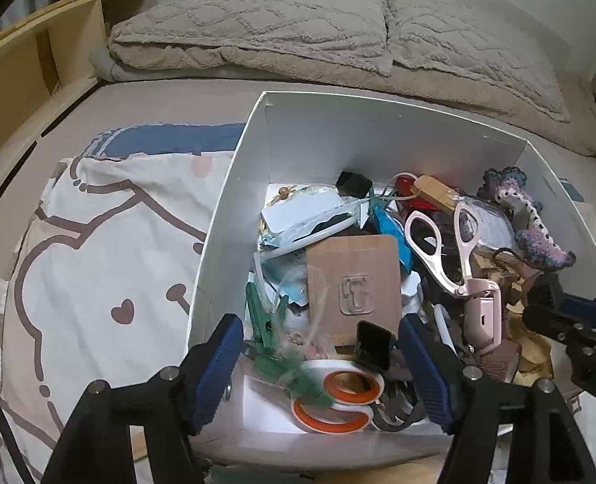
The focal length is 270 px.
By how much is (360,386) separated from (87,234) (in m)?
0.305

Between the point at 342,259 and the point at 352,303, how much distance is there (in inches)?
1.15

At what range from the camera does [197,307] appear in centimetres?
10.9

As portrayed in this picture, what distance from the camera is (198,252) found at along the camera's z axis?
250 millimetres

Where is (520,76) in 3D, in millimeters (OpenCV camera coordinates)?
(618, -485, 471)

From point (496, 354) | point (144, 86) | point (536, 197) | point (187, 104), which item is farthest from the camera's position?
point (144, 86)

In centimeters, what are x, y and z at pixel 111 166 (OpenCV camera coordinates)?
(-23.5, -9.5, 27.5)

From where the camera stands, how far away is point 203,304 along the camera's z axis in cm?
11.4

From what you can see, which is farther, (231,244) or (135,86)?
(135,86)

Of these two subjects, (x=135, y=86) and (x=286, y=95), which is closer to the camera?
(x=286, y=95)

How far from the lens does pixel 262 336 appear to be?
0.152 meters

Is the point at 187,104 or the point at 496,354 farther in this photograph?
the point at 187,104

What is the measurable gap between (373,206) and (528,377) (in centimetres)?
20.3

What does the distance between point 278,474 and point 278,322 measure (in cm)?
10.8

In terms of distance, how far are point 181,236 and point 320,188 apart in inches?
6.14

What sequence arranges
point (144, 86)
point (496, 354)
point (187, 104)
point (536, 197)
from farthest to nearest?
point (144, 86), point (187, 104), point (536, 197), point (496, 354)

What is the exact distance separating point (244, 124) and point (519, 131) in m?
0.702

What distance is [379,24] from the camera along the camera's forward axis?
0.489 m

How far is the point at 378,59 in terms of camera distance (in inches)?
19.59

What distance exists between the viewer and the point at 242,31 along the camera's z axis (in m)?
0.476

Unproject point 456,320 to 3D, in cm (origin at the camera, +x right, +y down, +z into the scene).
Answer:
(11.9, 6.0, 17.6)

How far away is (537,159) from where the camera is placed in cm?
20.6

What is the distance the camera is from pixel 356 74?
1.686 ft
